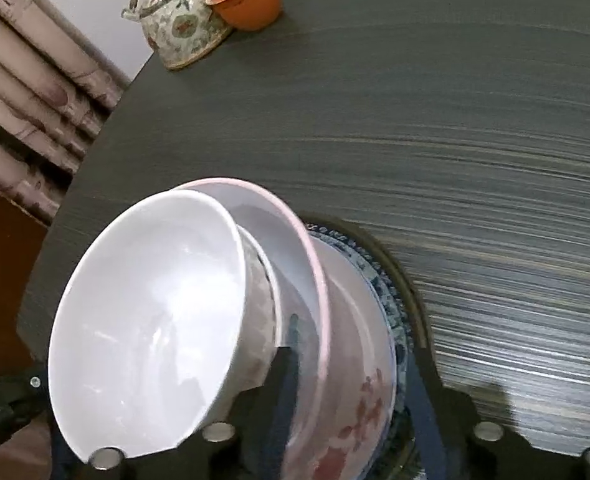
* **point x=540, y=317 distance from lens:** 16.7 cm
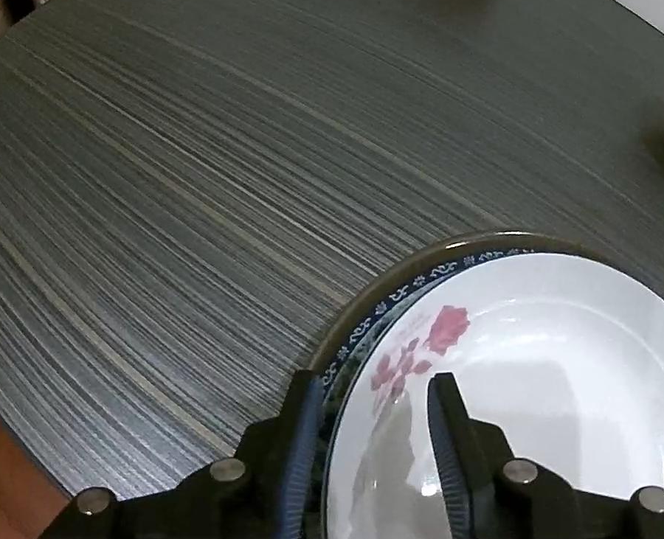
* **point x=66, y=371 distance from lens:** 15.6 cm
